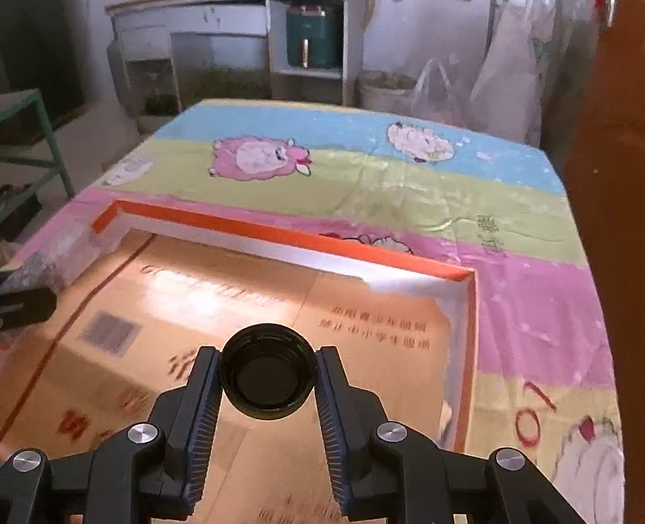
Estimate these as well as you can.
The spot at pixel (x=408, y=199) is at a depth of 37.4 cm.
Between the spot at pixel (x=193, y=20) and the spot at pixel (x=344, y=360), the one that comes first in depth is the spot at pixel (x=344, y=360).
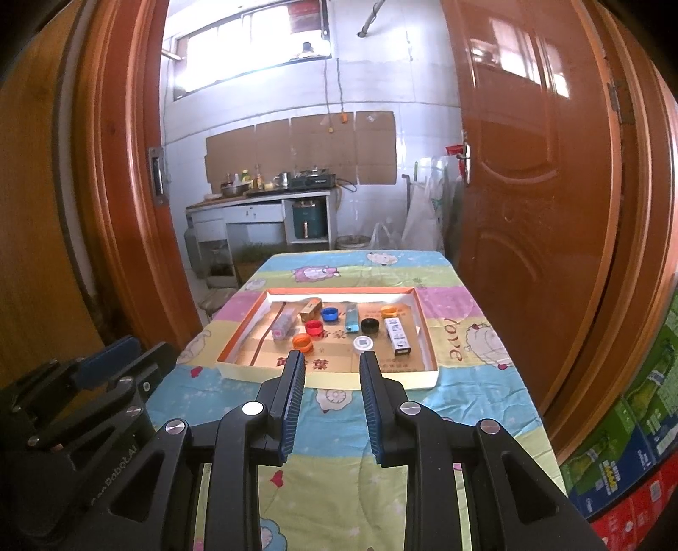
The spot at pixel (x=309, y=266) is at a depth of 72.1 cm.
Between the spot at pixel (x=162, y=389) and the spot at pixel (x=394, y=149), the one that comes first in depth is the spot at pixel (x=162, y=389).
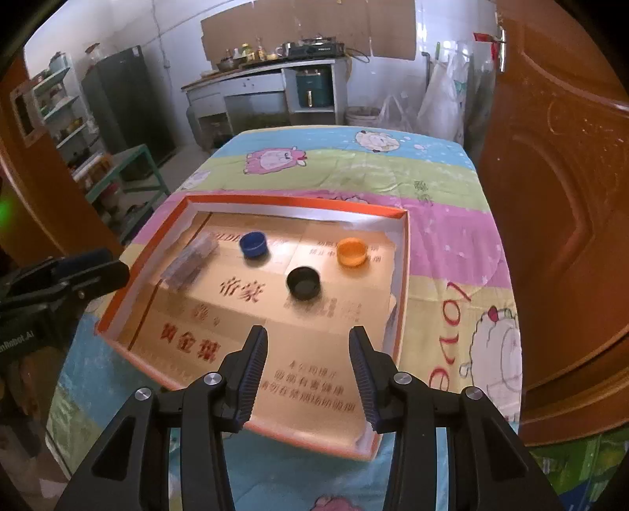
The spot at pixel (x=460, y=236) is at a depth of 25.1 cm.
Between the spot at pixel (x=136, y=108) and the spot at pixel (x=194, y=377), the one that comes first in depth is the spot at pixel (x=194, y=377).
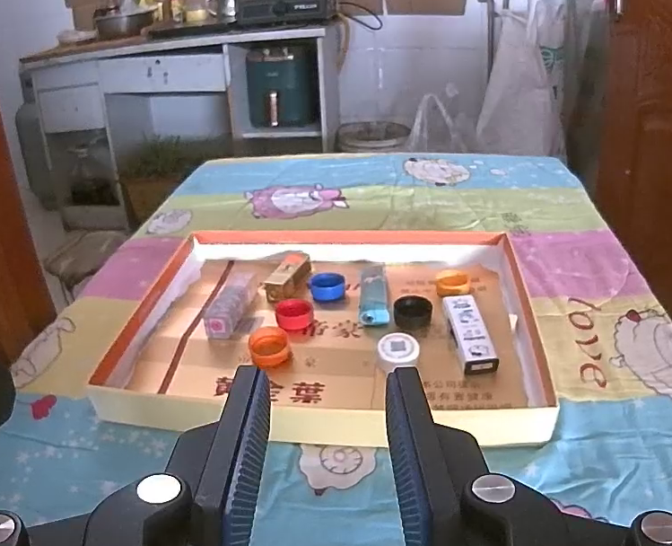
The spot at pixel (x=423, y=30) is at a depth of 205.4 cm.
Between the spot at pixel (x=658, y=478) and the spot at pixel (x=25, y=429), the one that comes first in depth is the spot at pixel (x=658, y=478).
